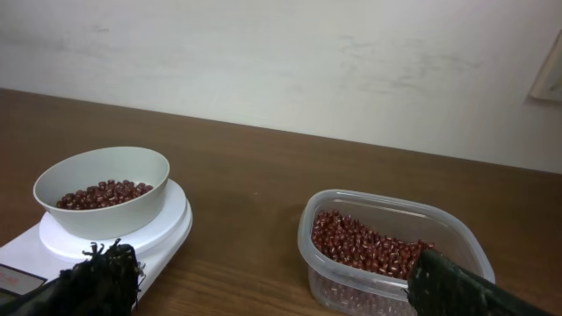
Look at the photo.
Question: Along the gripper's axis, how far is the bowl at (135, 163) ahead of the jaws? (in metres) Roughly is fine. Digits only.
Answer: 0.23

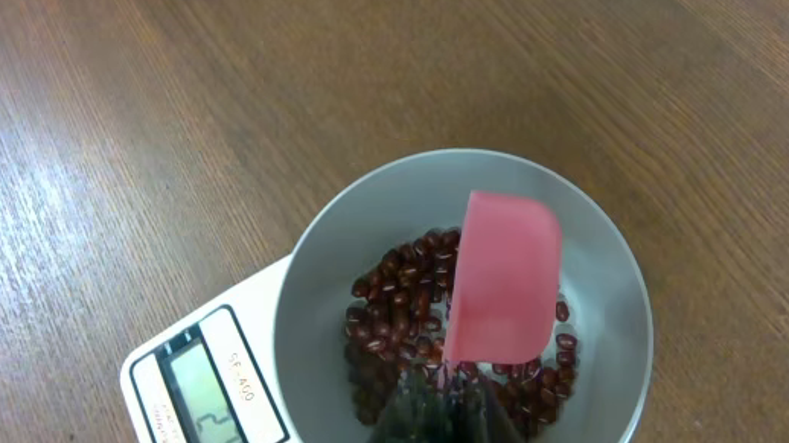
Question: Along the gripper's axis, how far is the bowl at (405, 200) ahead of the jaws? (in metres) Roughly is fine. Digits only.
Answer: 0.11

